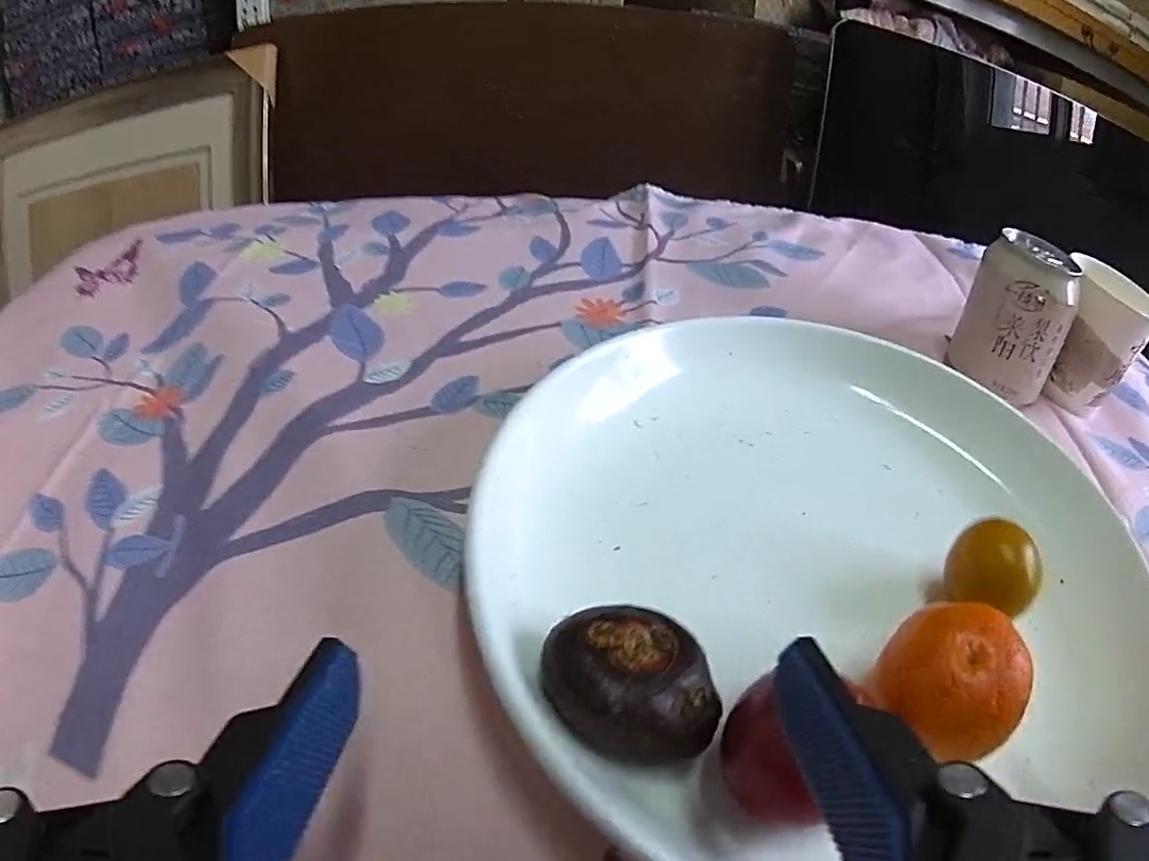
[INFO] width across the dark fruit at (626, 674): 4.2 centimeters
[INFO] the pink printed cloth at (212, 449) to the dark fruit at (626, 674) dist: 19.6 centimeters
[INFO] range to the paper cup: 26.6 centimeters
